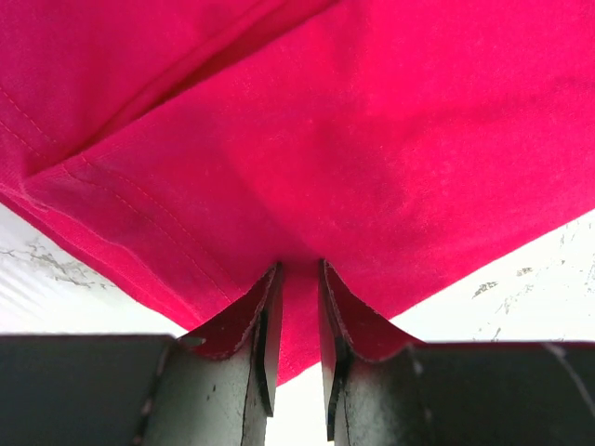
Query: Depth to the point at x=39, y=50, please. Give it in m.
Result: 0.101
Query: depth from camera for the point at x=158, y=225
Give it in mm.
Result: 133
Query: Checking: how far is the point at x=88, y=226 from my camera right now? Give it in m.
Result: 0.126
